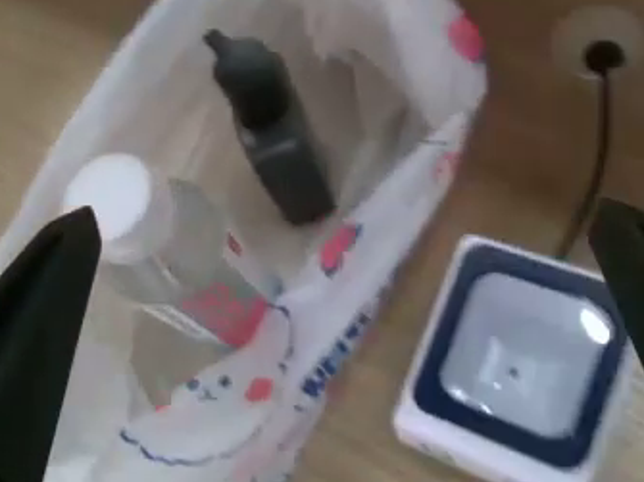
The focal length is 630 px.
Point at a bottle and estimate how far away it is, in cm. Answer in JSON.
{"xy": [181, 267], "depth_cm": 25.8}
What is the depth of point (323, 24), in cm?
38.1
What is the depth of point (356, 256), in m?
0.307
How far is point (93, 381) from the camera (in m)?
0.355
